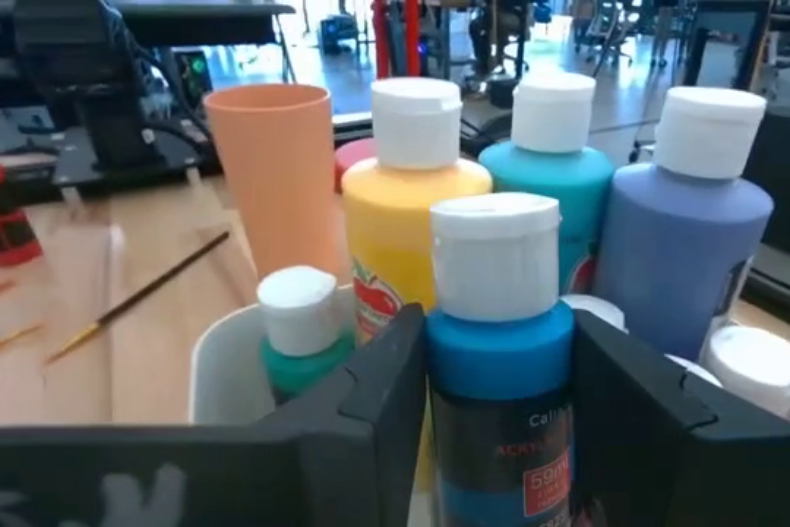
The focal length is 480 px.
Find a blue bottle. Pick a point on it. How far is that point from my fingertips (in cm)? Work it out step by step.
Where the fingertips would meet: at (507, 347), depth ≈ 10.9 cm
Blue bottle: at (688, 214), depth ≈ 13.7 cm
Ahead = object depth − fingertip depth = 13.7 − 10.9 = 2.8 cm
Right of the fingertips ≈ 5.5 cm
Down from the fingertips ≈ -3.4 cm
Distance = √(ahead² + right² + down²) = √(2.8² + 5.5² + (-3.4)²) = 7.0 cm
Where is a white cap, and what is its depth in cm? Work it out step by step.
Position in the image: (710, 116)
Edges: (660, 119), (752, 142)
Size in pixels = √((752 − 660)² + (142 − 119)²) = 95 px
Real size ≈ 2.6 cm
Distance from the camera = focal length × real size / size in pixels = 480 × 2.6 / 95 = 13.1 cm
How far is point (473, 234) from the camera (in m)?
0.088
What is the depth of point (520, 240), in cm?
8.8
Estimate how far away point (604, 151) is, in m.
3.168
